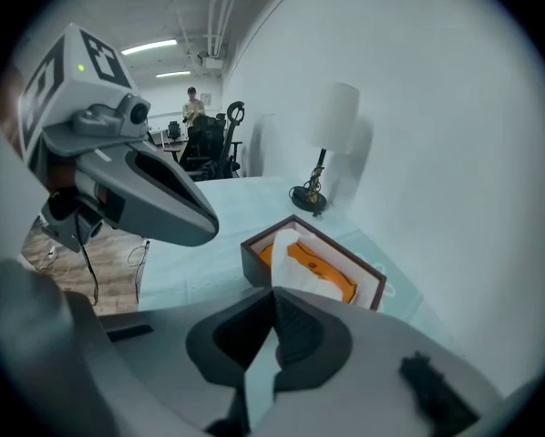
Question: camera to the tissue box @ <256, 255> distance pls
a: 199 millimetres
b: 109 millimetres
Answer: a: 199 millimetres

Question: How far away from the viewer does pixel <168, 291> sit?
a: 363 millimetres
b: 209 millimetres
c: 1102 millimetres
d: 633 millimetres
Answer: b: 209 millimetres

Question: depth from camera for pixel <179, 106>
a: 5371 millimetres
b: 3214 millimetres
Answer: b: 3214 millimetres

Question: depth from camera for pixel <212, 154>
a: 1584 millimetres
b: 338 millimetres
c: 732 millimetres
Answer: a: 1584 millimetres

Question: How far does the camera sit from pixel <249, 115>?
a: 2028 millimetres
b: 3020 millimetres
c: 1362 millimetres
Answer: c: 1362 millimetres

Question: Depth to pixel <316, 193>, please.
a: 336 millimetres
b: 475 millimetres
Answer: b: 475 millimetres

